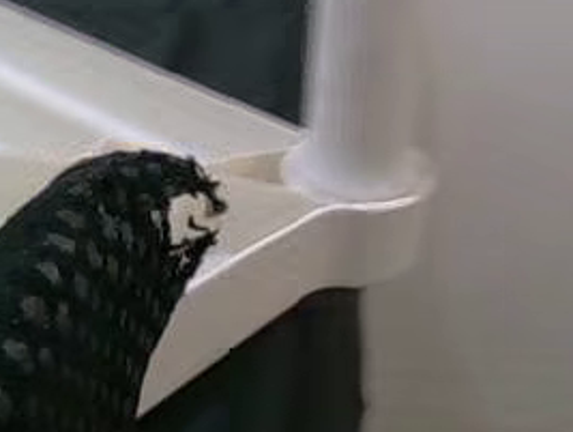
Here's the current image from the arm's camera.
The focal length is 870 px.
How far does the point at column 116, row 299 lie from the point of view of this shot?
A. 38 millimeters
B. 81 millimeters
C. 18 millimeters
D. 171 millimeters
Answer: B. 81 millimeters
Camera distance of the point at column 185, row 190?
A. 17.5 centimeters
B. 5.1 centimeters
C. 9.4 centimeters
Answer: C. 9.4 centimeters
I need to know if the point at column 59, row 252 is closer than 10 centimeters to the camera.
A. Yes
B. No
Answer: A. Yes
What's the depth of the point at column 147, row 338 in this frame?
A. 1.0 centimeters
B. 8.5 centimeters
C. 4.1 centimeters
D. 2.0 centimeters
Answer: B. 8.5 centimeters
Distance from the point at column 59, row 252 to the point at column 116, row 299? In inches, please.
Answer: 0.3 inches
